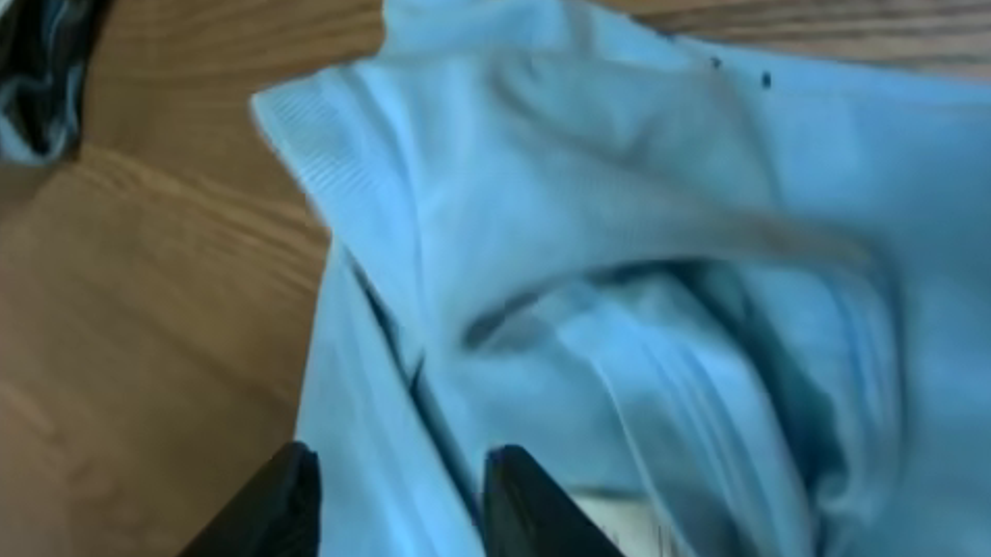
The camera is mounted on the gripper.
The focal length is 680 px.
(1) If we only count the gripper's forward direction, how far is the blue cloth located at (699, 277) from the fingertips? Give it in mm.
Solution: About 57 millimeters, forward only.
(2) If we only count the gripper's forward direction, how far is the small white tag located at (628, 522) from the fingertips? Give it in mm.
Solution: About 27 millimeters, forward only.
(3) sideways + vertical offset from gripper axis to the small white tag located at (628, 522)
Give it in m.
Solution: Go 0.046 meters right and 0.038 meters down.
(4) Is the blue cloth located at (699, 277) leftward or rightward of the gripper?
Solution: For the blue cloth located at (699, 277), it's right.
